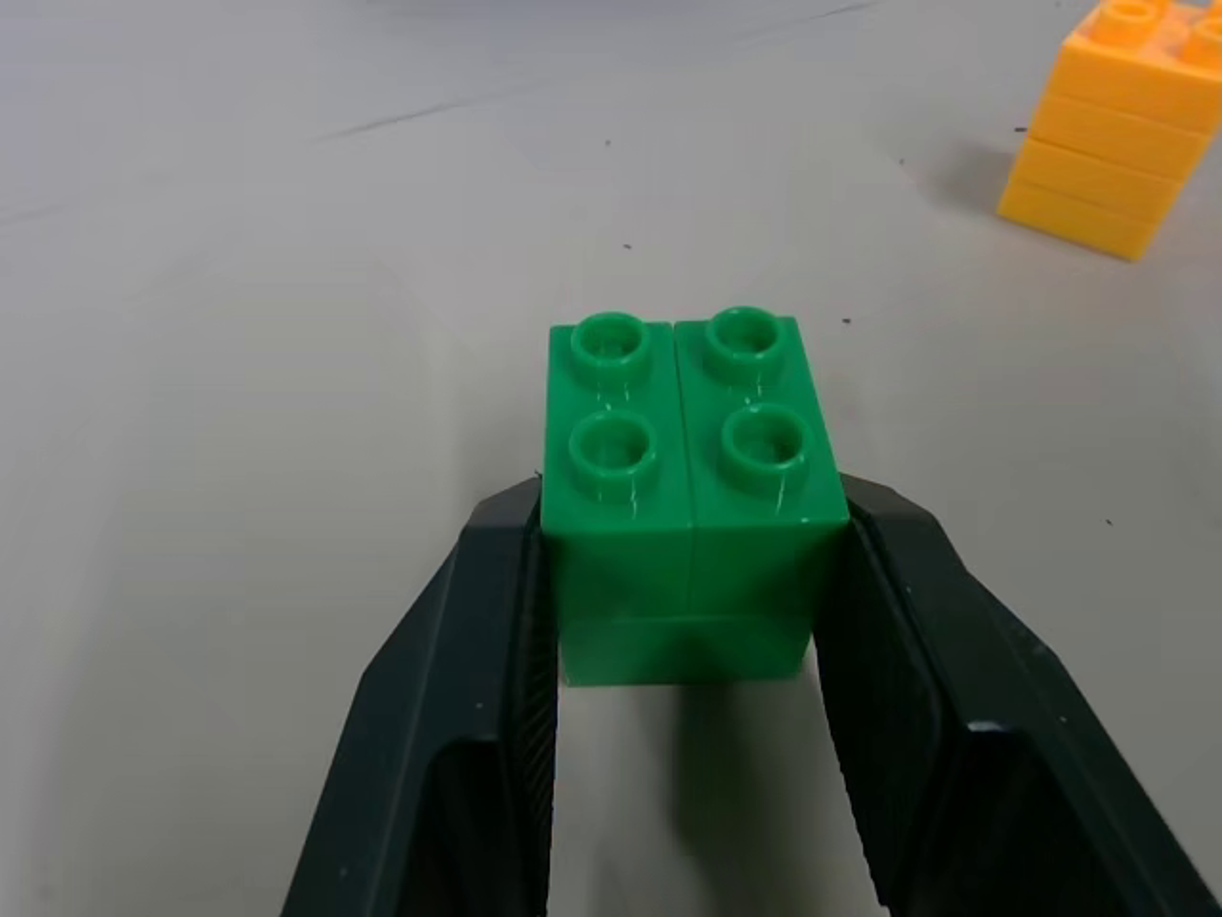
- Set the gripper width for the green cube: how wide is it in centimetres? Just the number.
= 3.1
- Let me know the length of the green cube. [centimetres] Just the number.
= 4.5
